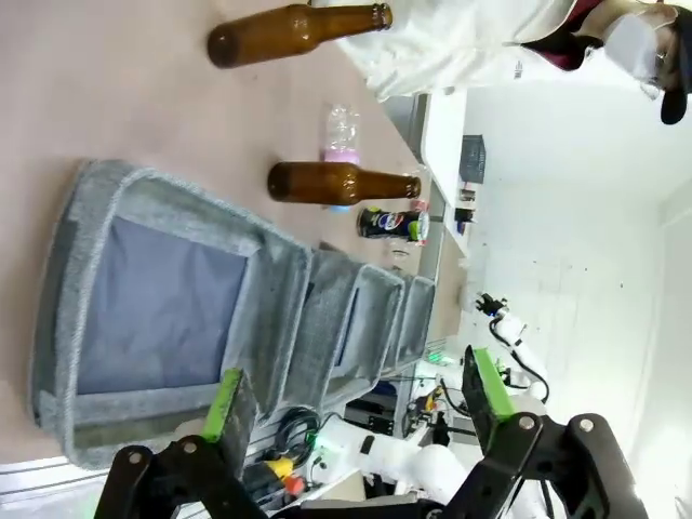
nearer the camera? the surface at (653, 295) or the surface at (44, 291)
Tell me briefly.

Looks like the surface at (44, 291).

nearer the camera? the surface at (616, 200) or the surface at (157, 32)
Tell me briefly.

Looks like the surface at (157, 32).

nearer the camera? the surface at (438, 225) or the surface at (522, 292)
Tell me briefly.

Looks like the surface at (438, 225).

